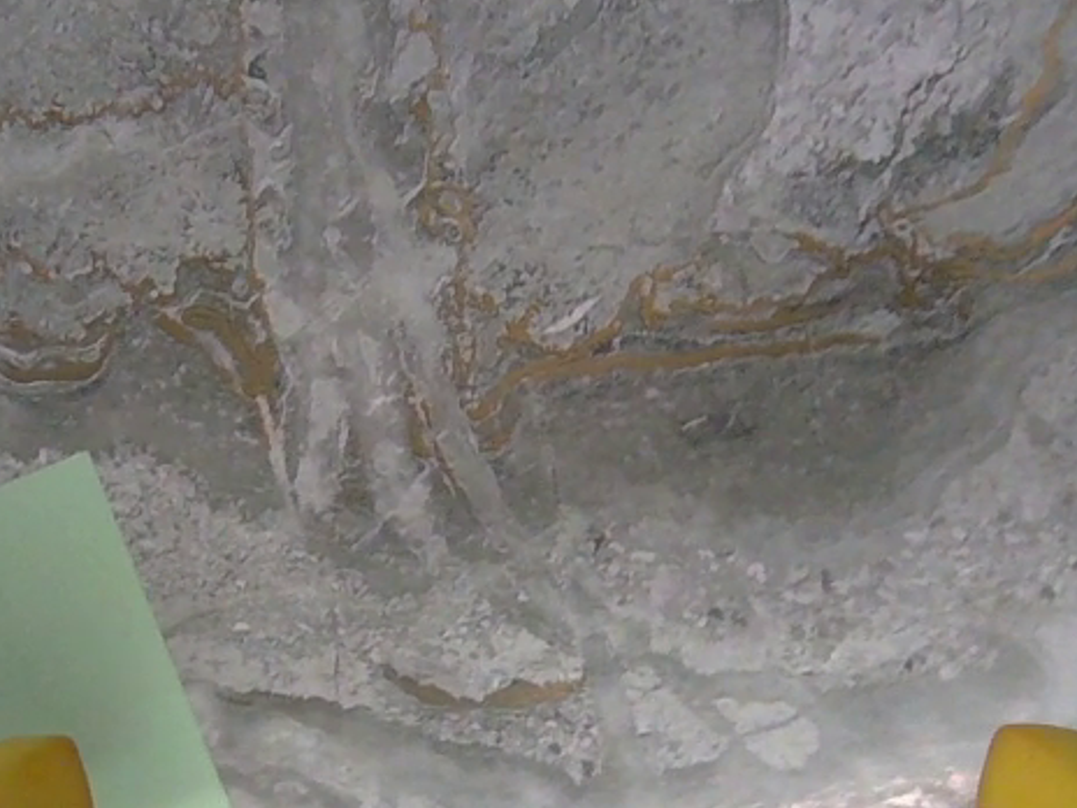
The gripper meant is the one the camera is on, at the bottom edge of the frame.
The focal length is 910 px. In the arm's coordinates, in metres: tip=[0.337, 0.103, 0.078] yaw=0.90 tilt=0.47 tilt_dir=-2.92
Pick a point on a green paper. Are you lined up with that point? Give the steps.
Green paper: at (31, 628)
Going straight down, the gripper lands at: (673, 590)
Offset right in the image ≈ -0.141 m
Offset up in the image ≈ -0.021 m
Image right, in the arm's axes = (cos(yaw), sin(yaw)) = (cos(0.90), sin(0.90)) = (0.622, 0.783)
Image up, in the arm's axes = (-sin(yaw), cos(yaw)) = (-0.783, 0.622)
Move = offset right × image right + offset up × image up = -0.141 × (0.622, 0.783) + (-0.021) × (-0.783, 0.622) = (-0.071, -0.123) m
New position = tip + move = (0.337, 0.103) + (-0.071, -0.123) = (0.266, -0.020) m
Distance to move = √((-0.071)² + (-0.123)²) = 0.142 m
Lined up (within 0.02 m)? 0.142 ≥ 0.02, so no
